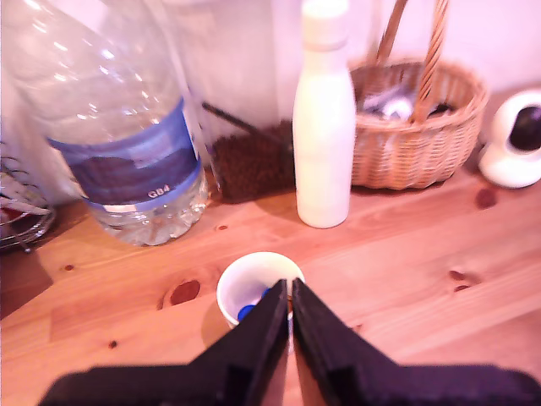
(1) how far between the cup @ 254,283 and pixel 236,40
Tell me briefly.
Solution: Just about 279 mm.
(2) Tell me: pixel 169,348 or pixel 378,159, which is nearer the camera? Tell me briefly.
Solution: Pixel 169,348 is nearer the lens.
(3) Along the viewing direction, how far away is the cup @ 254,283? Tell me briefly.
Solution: 415 mm from the camera.
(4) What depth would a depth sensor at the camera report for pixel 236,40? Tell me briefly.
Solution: Approximately 446 mm.
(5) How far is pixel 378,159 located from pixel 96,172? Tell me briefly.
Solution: 338 mm or so.
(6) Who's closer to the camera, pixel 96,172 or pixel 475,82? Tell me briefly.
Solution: Pixel 96,172 is closer to the camera.
